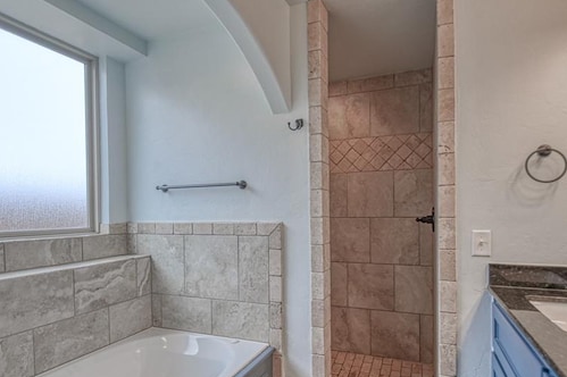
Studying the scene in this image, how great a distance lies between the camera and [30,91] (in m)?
2.22

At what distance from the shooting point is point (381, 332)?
3.03 meters

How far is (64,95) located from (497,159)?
274 cm

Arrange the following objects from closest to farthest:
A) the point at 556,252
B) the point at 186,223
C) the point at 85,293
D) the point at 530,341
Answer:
the point at 530,341
the point at 556,252
the point at 85,293
the point at 186,223

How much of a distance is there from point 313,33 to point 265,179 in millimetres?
930

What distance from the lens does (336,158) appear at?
3281 mm

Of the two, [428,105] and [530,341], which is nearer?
[530,341]

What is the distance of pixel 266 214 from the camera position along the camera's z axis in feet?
7.15

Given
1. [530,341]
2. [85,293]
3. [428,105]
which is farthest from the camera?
[428,105]

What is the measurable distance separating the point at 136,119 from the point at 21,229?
1.07m

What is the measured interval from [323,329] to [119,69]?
240cm

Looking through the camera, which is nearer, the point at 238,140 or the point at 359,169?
the point at 238,140

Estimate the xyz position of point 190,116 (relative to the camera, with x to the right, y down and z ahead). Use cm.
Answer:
(-66, -50, 245)

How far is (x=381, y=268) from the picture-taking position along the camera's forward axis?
3.06m

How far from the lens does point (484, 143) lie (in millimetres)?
1705

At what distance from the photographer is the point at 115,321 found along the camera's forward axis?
2.19m

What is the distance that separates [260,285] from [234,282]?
19 cm

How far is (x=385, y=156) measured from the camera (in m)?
3.09

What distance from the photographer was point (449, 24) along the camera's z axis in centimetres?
177

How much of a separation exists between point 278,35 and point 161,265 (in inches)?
68.3

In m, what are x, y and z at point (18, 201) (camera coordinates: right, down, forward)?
(-1.60, 0.08, 2.09)

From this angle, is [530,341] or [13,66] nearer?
[530,341]

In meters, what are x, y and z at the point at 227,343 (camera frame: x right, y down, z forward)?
(-0.35, 0.99, 2.12)
